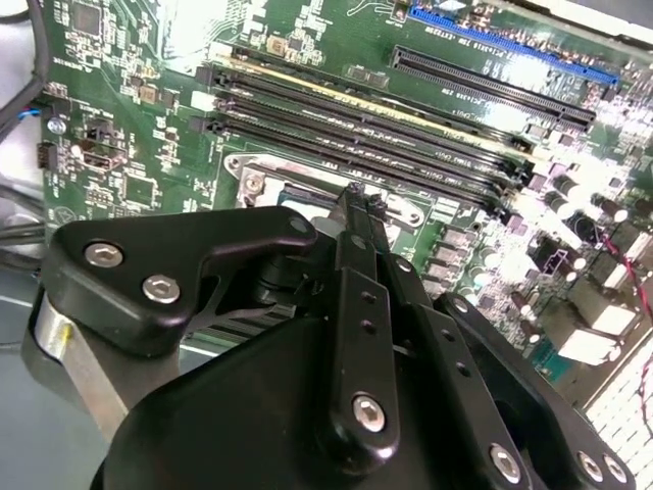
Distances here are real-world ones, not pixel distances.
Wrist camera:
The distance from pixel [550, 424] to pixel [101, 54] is twenty-one centimetres.
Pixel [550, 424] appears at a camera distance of eight centimetres.
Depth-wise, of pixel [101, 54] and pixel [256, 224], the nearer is pixel [256, 224].
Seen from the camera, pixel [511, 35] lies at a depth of sixteen centimetres.
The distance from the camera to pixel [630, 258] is nineteen centimetres.
